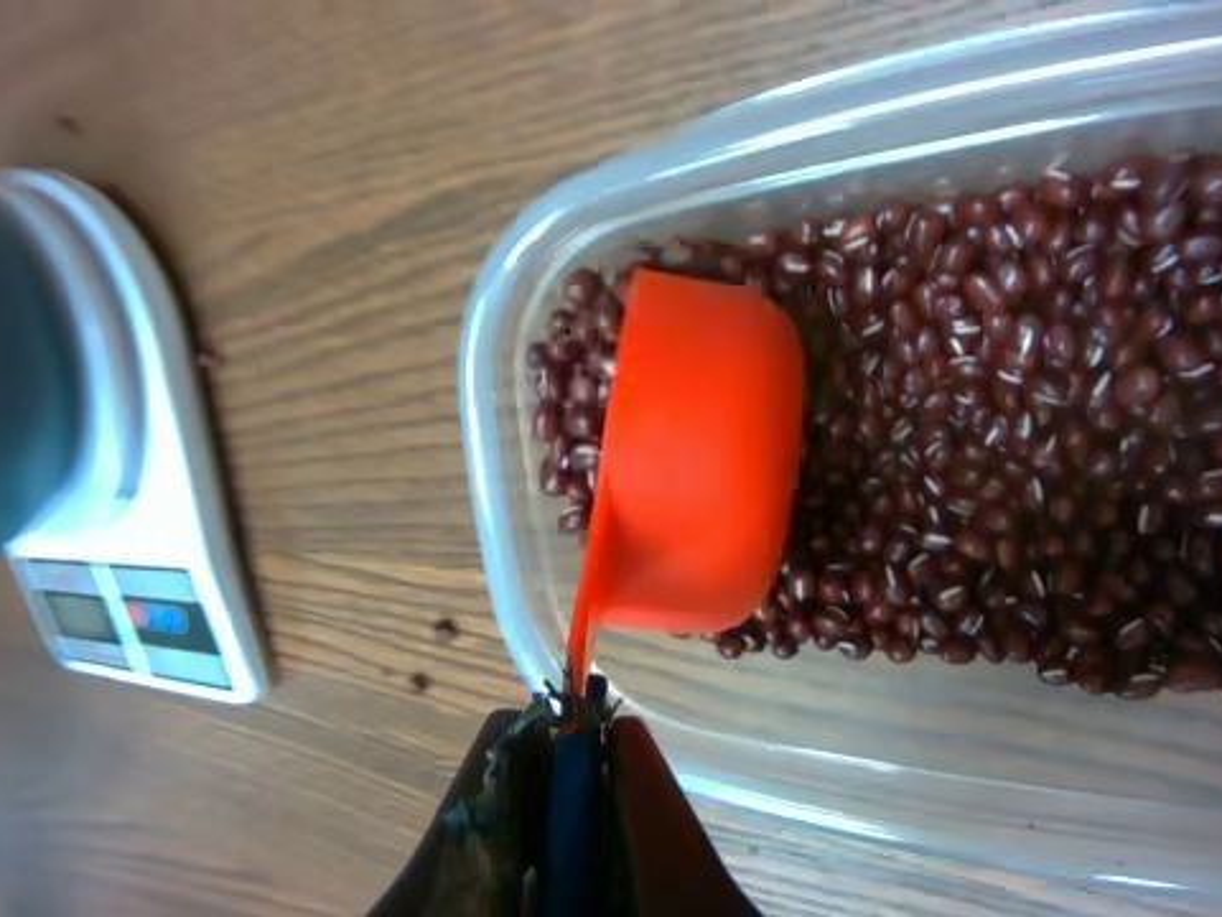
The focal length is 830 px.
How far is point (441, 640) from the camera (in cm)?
28.4
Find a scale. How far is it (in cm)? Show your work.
Location: (126, 561)
Endpoints: (35, 172), (154, 685)
Apparent span = √((154 − 35)² + (685 − 172)²) = 527 px
Physical span ≈ 21.6 cm
Depth = focal length × physical span ÷ apparent span = 830 × 21.6 ÷ 527 = 34.0 cm
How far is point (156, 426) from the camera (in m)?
0.305
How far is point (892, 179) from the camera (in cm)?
13.6
